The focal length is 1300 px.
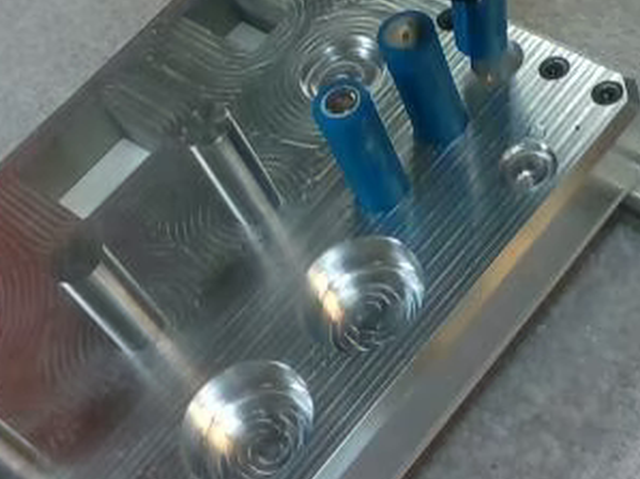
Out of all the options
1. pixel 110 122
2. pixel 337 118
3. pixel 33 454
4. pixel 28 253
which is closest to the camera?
pixel 337 118

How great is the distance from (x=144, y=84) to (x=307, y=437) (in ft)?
0.534

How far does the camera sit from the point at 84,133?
491 millimetres

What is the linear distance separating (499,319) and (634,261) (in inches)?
2.58

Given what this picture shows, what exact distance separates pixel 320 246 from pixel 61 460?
10.0 cm

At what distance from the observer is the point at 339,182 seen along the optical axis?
431 mm

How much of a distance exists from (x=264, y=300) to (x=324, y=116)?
6.6cm

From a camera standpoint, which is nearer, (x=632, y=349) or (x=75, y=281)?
(x=75, y=281)

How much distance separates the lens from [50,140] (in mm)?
486

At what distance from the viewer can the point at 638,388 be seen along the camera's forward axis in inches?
16.55

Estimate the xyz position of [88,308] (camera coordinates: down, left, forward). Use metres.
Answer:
(0.020, 0.068, 0.401)

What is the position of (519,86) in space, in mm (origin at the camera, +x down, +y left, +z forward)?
(-51, -66, 430)

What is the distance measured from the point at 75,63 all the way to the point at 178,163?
0.153 meters

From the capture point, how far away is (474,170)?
0.417 metres

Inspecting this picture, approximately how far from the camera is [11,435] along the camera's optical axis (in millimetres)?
401

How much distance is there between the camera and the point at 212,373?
1.335ft

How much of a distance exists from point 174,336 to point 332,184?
0.070m

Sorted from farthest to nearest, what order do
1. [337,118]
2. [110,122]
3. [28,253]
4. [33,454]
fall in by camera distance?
[110,122] > [28,253] > [33,454] > [337,118]

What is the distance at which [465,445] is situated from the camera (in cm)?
42.9

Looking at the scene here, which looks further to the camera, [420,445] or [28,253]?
[28,253]

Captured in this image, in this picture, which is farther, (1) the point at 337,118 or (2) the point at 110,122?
(2) the point at 110,122

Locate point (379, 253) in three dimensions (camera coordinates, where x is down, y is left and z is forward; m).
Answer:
(0.004, -0.019, 0.411)

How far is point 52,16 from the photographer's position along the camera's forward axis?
61.1 cm
